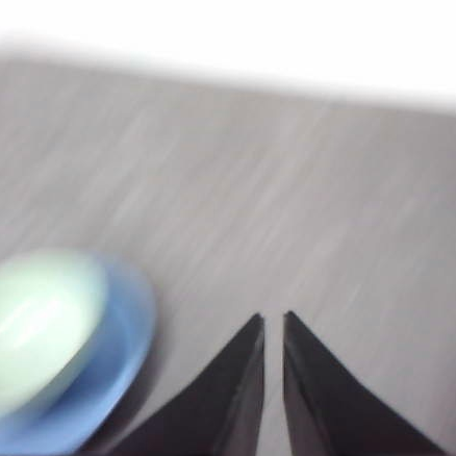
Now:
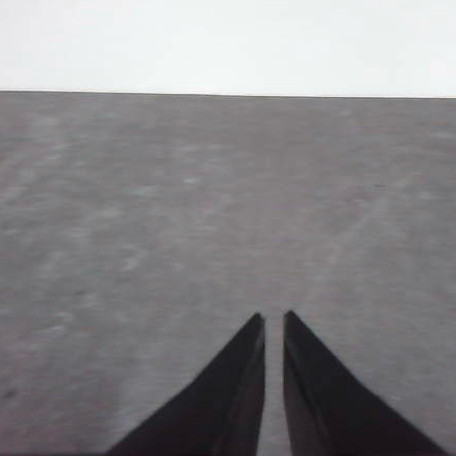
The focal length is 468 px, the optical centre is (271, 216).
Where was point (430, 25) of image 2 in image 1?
out of view
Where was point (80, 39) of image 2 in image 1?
[322, 45]
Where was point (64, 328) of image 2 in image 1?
hidden
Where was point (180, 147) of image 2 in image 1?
[397, 170]
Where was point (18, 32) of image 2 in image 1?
[272, 36]
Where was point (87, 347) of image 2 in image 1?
hidden
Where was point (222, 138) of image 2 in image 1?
[436, 164]
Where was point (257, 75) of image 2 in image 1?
out of view
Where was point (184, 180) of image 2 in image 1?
[398, 212]
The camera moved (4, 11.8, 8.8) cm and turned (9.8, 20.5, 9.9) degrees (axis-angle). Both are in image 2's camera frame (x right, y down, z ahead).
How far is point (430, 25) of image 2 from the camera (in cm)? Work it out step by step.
In image 1: out of view, so can't triangulate
Depth ≈ 64.2 cm
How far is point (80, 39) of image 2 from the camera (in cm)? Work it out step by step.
In image 1: (322, 45)
Lens distortion: small
Corrected for the turn = (322, 45) rotated by (-9.8, -20.5, -9.9) degrees = (130, 136)
Parallax in y = 136 − 39 = 97 px
Pixels from centre = 136 − 216 = -80 px
Depth = (focal length × move down − pixels from centre × move ahead) / parallax = (468 × 11.8 − (-80) × 8.8) / 97 = (5522.4 − (-704)) / 97 = 6226.4 / 97 = 64.2 cm
